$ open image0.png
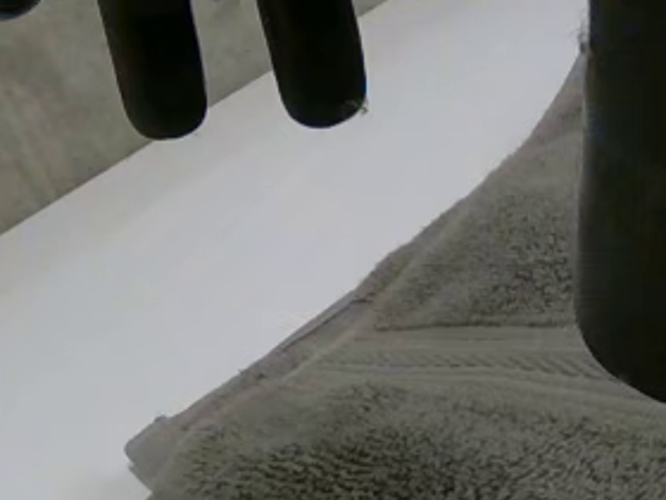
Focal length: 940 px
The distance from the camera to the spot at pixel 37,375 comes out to 45 centimeters.
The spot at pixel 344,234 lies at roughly 48 centimeters from the camera.
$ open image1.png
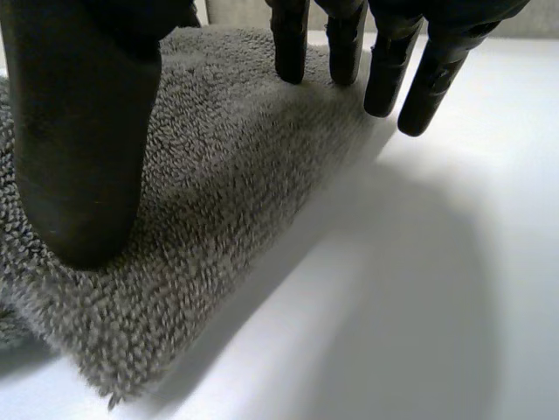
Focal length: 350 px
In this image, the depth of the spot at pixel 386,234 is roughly 20 centimeters.
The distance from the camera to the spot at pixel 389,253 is 19 centimeters.
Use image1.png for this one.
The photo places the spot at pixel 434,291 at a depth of 17 centimeters.
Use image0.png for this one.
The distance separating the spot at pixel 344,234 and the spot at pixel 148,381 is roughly 13 centimeters.
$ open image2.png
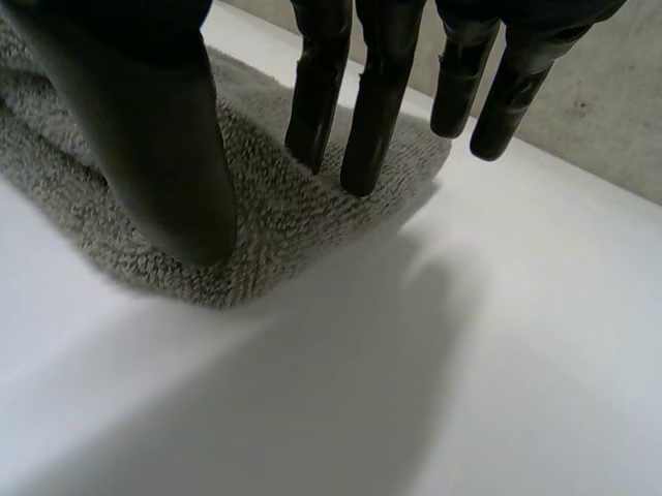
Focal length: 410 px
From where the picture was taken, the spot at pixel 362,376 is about 20 centimeters away.
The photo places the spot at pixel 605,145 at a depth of 58 centimeters.
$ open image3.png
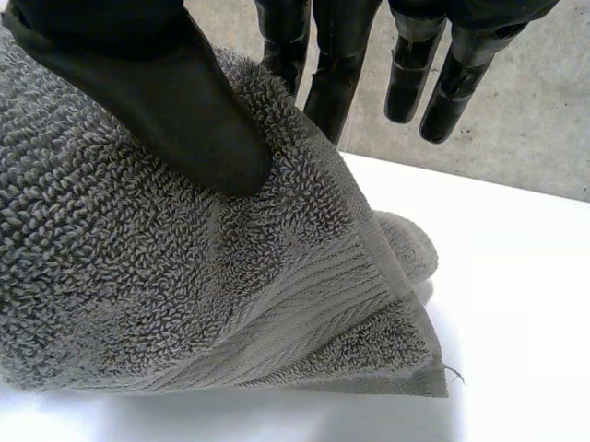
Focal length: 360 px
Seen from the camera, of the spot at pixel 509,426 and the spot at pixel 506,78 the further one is the spot at pixel 506,78.
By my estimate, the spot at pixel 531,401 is 26 centimeters from the camera.
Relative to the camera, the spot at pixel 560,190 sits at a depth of 58 centimeters.
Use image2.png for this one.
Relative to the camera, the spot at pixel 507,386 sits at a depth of 23 centimeters.
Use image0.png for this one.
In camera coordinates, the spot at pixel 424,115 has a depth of 59 centimeters.
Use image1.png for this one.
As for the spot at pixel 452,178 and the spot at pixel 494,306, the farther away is the spot at pixel 452,178.
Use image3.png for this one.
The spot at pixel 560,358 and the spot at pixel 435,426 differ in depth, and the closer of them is the spot at pixel 435,426.
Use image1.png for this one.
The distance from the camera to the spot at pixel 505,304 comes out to 17 centimeters.
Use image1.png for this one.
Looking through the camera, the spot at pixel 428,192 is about 23 centimeters away.
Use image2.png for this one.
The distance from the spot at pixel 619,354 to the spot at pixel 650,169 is 42 centimeters.
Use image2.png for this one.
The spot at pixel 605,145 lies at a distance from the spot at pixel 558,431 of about 52 centimeters.
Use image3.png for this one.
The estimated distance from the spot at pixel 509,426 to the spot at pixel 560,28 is 55 centimeters.
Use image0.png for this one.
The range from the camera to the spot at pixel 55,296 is 54 centimeters.
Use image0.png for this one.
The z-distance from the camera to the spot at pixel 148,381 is 41 centimeters.
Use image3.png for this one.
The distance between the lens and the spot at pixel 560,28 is 51 centimeters.
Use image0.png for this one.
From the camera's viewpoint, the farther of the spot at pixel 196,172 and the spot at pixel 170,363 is the spot at pixel 196,172.
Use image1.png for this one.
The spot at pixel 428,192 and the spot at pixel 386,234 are 5 centimeters apart.
